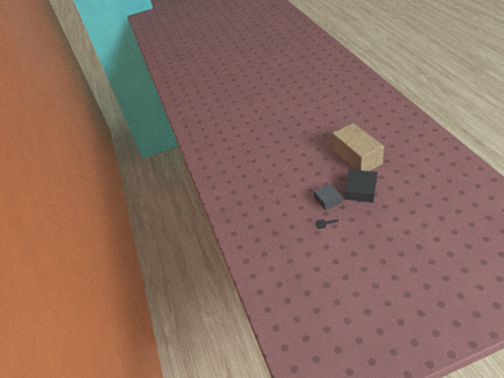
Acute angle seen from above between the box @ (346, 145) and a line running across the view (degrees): 62
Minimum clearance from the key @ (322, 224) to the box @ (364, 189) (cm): 5.4
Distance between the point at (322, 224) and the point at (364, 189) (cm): 10.7
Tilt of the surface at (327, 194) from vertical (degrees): 90
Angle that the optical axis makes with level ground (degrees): 44
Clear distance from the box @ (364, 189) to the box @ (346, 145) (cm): 1.1
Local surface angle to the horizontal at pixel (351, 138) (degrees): 0
